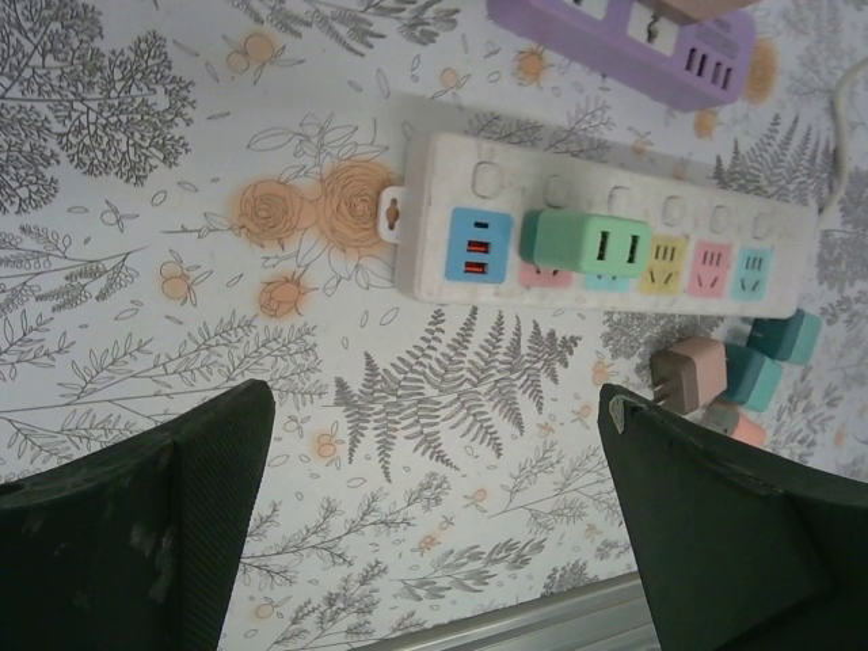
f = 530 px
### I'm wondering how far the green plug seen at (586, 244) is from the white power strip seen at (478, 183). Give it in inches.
2.3 inches

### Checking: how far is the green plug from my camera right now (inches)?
8.8 inches

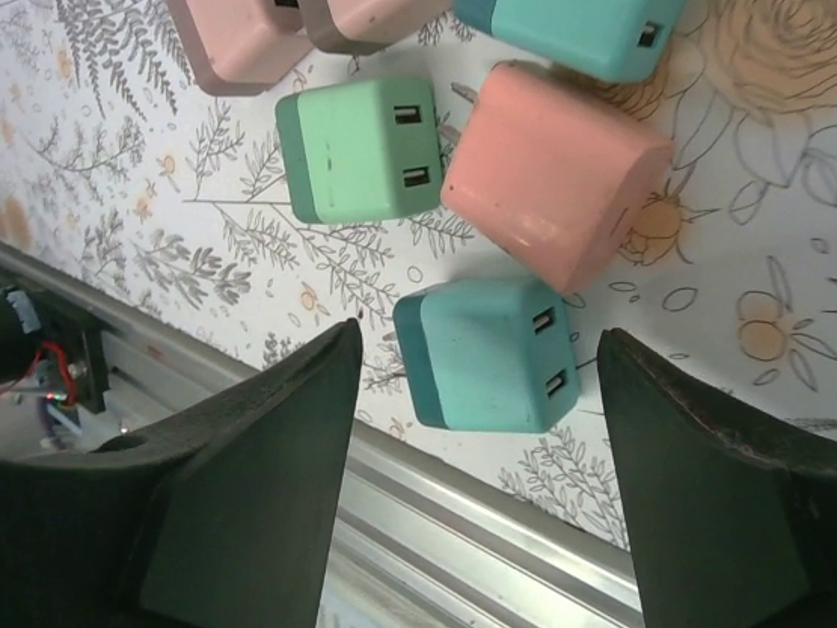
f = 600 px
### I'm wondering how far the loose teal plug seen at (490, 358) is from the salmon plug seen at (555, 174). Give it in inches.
2.1 inches

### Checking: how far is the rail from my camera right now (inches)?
8.6 inches

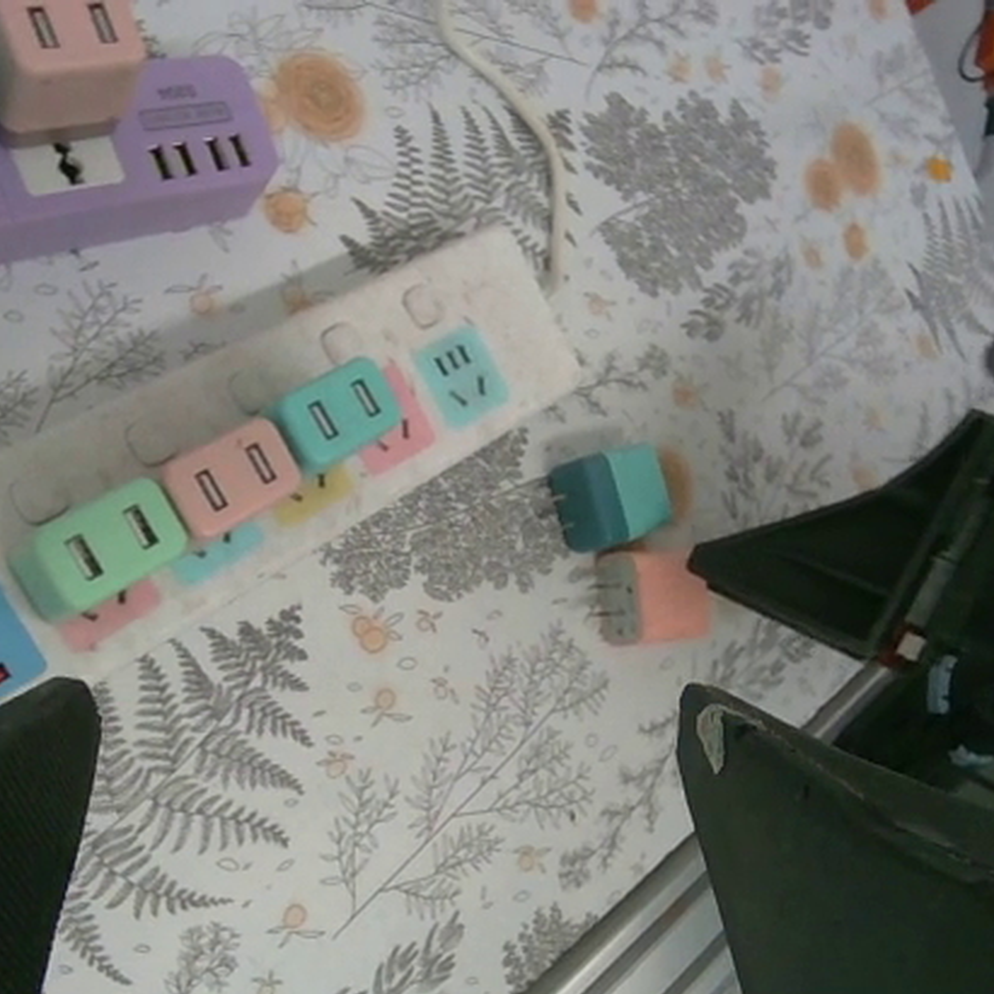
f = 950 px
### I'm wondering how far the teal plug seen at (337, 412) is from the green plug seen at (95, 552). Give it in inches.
3.5 inches

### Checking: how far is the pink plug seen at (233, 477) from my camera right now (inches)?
11.0 inches

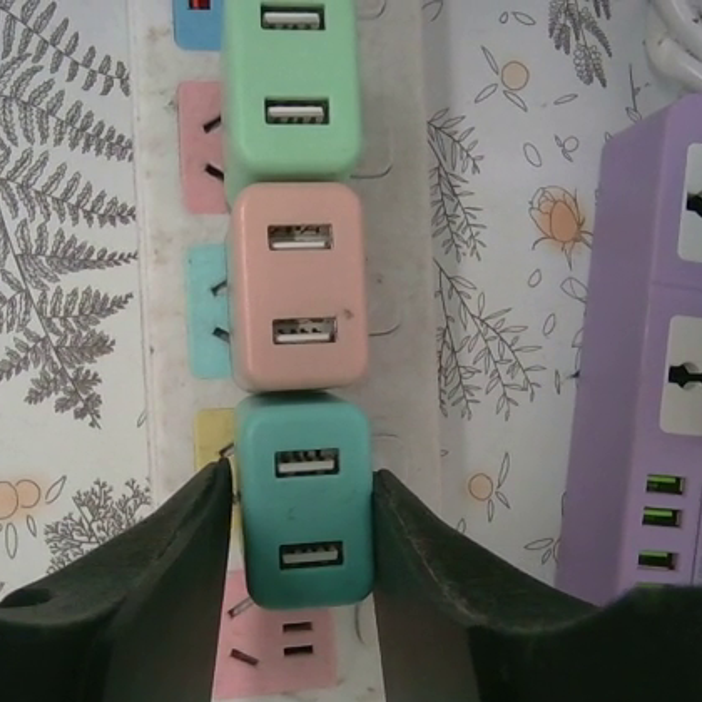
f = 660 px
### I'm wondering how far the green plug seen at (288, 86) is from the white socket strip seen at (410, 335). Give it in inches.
2.9 inches

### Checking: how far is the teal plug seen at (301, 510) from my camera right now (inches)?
4.9 inches

